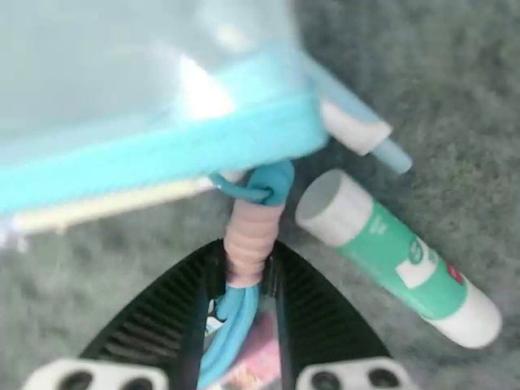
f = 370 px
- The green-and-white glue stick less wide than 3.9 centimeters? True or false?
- true
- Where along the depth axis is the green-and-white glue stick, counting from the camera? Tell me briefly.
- It's roughly 10.7 centimeters from the lens.
